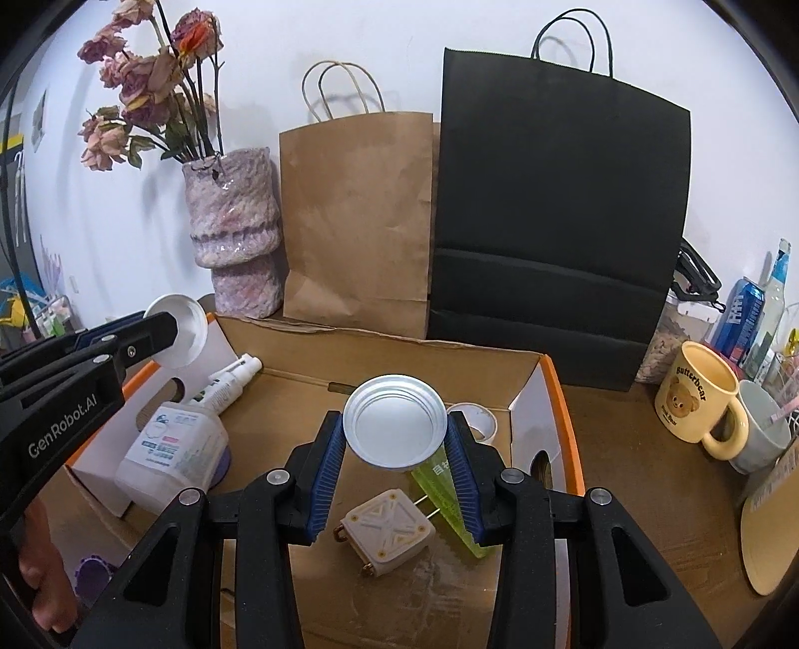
Operator: What is the distance between the camera and the box (cm)?
Robot: 25.3 cm.
Operator: Would you say the round silver-white lid is wider than 9 cm? True or false?
Robot: False.
Operator: I need to know which of the white spray bottle and the white jug is farther from the camera.
Robot: The white spray bottle.
Operator: Between the cream square plug and the round silver-white lid, what's closest to the camera?
Robot: The round silver-white lid.
